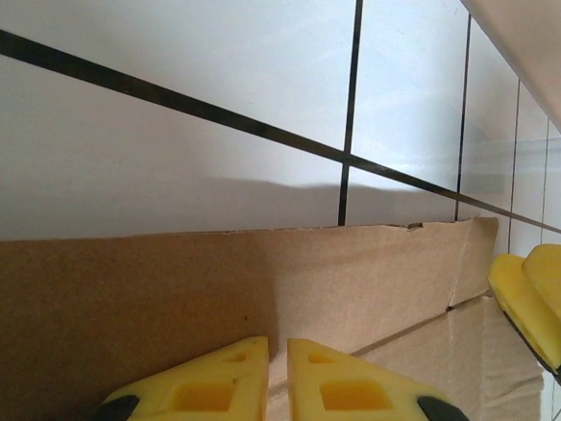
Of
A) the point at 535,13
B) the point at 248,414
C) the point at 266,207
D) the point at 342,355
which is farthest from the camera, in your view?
the point at 535,13

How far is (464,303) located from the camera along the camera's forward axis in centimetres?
20.7

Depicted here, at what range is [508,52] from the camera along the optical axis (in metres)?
0.254

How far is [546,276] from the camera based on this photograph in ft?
0.515

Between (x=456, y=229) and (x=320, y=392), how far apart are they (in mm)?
141

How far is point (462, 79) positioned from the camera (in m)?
0.199

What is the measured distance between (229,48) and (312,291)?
6.9 centimetres

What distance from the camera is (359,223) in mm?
134

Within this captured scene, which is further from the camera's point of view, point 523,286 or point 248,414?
point 523,286

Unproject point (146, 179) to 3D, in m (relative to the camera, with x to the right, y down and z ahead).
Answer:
(-0.028, -0.006, 0.079)

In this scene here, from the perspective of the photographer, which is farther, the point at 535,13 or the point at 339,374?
the point at 535,13

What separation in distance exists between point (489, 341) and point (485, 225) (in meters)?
0.078

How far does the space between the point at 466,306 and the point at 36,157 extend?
8.41 inches

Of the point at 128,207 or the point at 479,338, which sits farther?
the point at 479,338

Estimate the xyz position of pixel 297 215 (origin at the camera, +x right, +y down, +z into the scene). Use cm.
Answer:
(0.5, 0.2, 11.2)

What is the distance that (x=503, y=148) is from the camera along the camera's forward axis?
252 mm

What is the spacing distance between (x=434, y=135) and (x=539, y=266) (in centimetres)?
7.1

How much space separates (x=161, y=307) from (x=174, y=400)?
0.019 m

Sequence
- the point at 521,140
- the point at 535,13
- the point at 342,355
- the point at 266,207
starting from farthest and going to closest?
the point at 521,140
the point at 535,13
the point at 266,207
the point at 342,355

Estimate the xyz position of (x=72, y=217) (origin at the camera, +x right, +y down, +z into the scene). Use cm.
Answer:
(-3.8, 0.1, 6.8)

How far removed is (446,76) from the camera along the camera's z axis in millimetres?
184

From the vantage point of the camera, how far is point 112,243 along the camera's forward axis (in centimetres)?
6.9

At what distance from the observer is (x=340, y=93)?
0.409 feet
